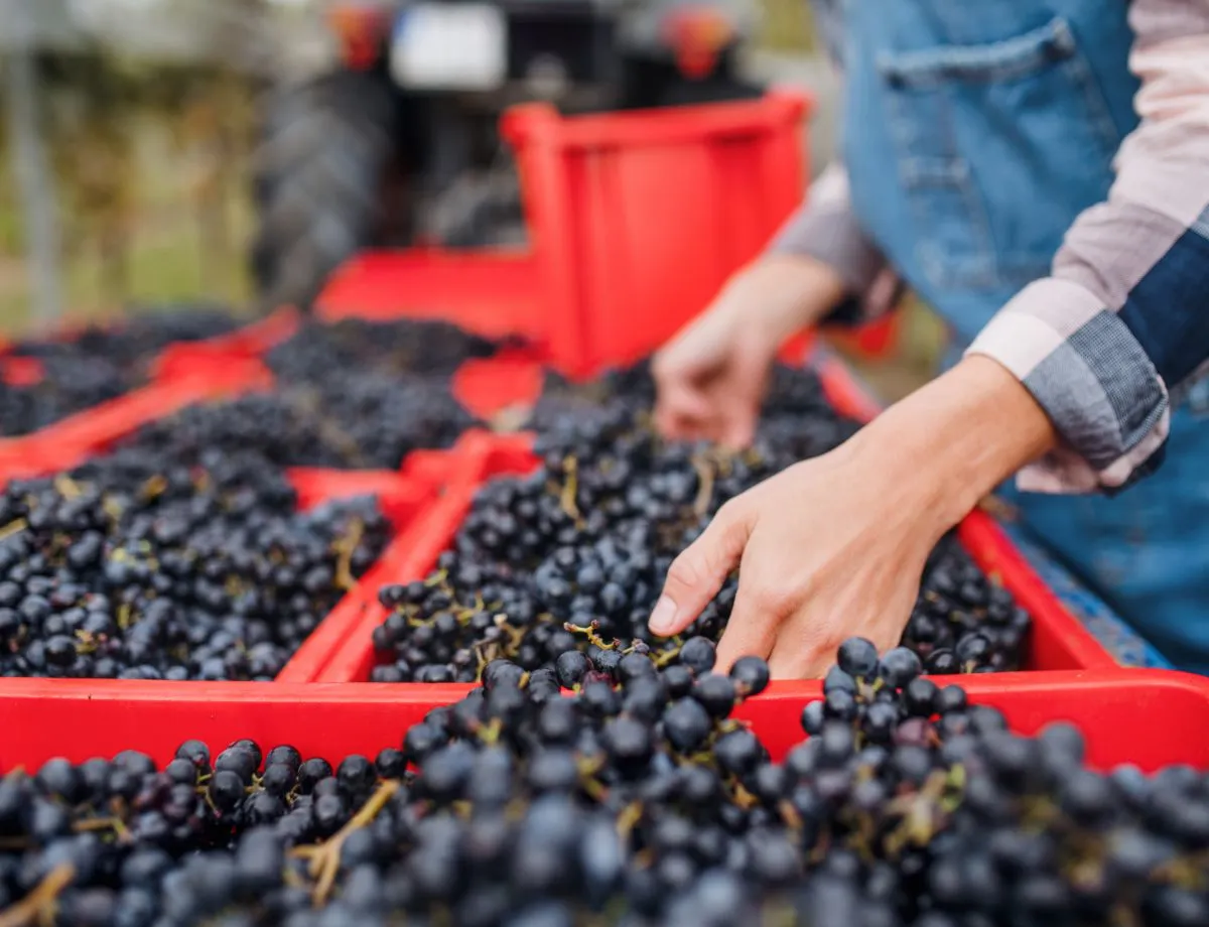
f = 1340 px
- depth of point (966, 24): 0.89 metres
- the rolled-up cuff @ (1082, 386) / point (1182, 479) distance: 0.25 metres
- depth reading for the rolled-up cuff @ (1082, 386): 0.70 metres
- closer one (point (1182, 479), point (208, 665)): Point (208, 665)
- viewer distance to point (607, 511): 0.85 metres
